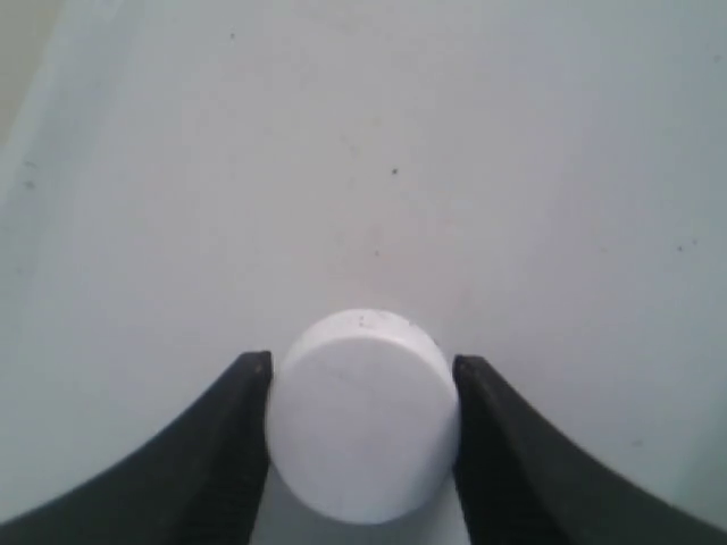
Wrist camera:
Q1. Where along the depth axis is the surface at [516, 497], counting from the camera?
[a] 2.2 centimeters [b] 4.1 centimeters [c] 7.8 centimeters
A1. [c] 7.8 centimeters

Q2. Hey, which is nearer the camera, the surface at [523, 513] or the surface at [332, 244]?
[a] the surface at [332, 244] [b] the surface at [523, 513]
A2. [b] the surface at [523, 513]

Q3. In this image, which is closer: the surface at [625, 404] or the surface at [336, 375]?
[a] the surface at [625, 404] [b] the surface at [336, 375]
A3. [b] the surface at [336, 375]

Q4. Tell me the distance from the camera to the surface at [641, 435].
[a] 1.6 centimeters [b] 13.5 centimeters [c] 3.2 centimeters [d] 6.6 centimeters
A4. [b] 13.5 centimeters

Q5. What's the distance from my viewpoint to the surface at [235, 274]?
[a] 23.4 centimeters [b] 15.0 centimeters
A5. [b] 15.0 centimeters

